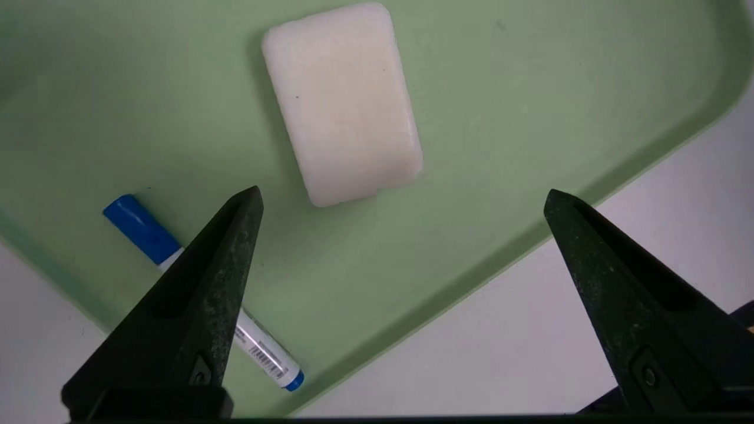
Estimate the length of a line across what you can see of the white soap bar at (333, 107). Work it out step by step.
True size ≈ 6.0 cm
Edge pixels: (284, 120), (407, 88)
Size in the image = sqrt((407 - 284)^2 + (120 - 88)^2) = 127 px
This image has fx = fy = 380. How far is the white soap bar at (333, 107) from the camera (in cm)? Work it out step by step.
Depth = focal length * true size / size in the image = 380 * 6.0 / 127 = 18.0 cm
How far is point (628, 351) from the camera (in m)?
0.09
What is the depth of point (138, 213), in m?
0.19
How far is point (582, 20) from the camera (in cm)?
20.4
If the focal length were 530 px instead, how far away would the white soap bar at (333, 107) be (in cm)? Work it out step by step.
Depth = focal length * true size / size in the image = 530 * 6.0 / 127 = 25.0 cm
